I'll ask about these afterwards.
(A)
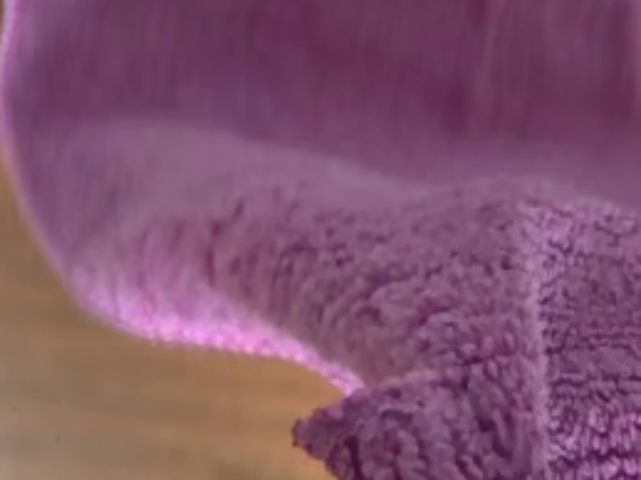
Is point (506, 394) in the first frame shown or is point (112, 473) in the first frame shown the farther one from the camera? point (112, 473) in the first frame shown
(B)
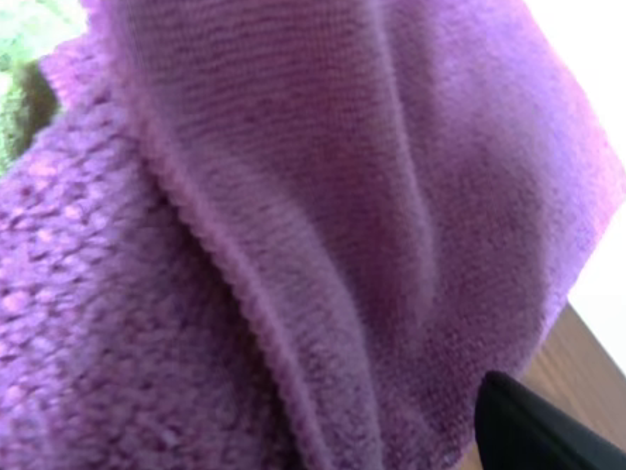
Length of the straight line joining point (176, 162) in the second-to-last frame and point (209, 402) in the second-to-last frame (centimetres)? 8.0
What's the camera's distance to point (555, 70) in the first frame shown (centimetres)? 29.5
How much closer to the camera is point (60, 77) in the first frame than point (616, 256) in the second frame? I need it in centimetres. 10.4
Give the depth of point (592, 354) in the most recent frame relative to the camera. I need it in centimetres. 36.0
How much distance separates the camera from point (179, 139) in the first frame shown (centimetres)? 22.7
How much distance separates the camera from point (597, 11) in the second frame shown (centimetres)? 22.9
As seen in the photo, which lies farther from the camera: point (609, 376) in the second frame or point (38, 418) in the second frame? point (609, 376) in the second frame
